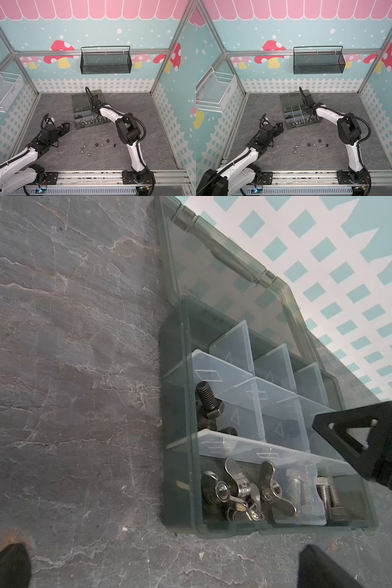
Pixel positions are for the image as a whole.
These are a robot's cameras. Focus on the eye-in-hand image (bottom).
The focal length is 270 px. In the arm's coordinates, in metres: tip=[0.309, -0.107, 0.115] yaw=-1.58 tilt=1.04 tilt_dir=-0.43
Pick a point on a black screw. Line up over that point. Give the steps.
Black screw: at (207, 402)
Spot straight below the gripper: (61, 554)
Gap right in the picture ≈ 0.118 m
Gap up in the picture ≈ 0.123 m
Picture right, in the arm's axes = (cos(yaw), sin(yaw)) = (cos(-1.58), sin(-1.58)) = (-0.009, -1.000)
Picture up, in the arm's axes = (-sin(yaw), cos(yaw)) = (1.000, -0.009)
Move = gap right × picture right + gap up × picture up = 0.118 × (-0.009, -1.000) + 0.123 × (1.000, -0.009) = (0.122, -0.119) m
New position = tip + move = (0.309, -0.107) + (0.122, -0.119) = (0.431, -0.226) m
Length of the move = √(0.122² + (-0.119)²) = 0.170 m
Lined up before moving (within 0.02 m)? 0.170 ≥ 0.02, so no
